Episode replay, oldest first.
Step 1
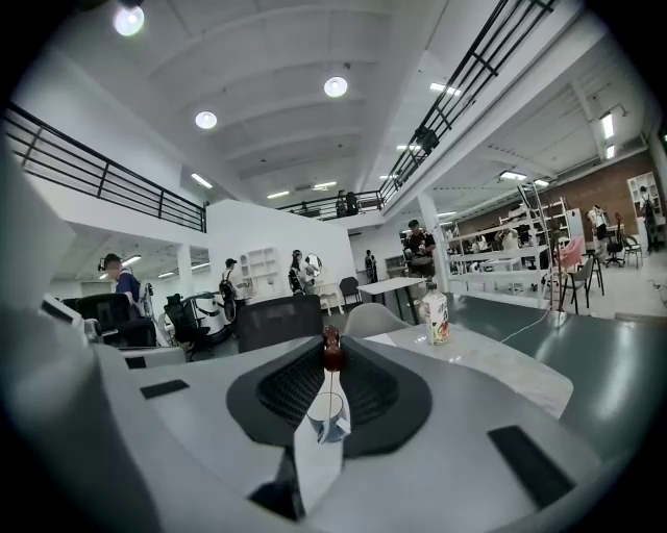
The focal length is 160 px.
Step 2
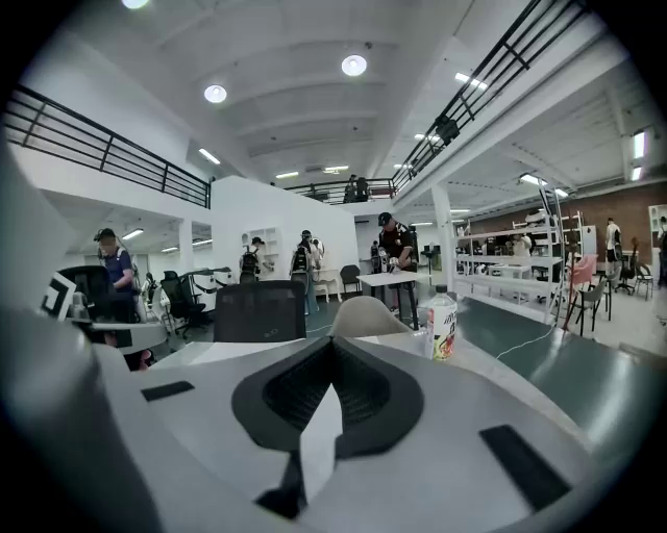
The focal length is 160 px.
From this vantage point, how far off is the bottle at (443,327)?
31 centimeters
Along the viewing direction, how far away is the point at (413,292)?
154 centimeters
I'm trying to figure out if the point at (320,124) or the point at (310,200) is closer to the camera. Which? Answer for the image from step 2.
the point at (310,200)
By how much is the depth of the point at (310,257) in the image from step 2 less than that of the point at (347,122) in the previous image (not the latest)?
93 centimeters
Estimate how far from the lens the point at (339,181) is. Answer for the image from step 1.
593 centimeters
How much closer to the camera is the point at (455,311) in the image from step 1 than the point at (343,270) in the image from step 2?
98 centimeters
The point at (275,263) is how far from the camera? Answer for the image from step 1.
342 centimeters
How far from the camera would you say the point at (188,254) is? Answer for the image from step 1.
281 centimeters
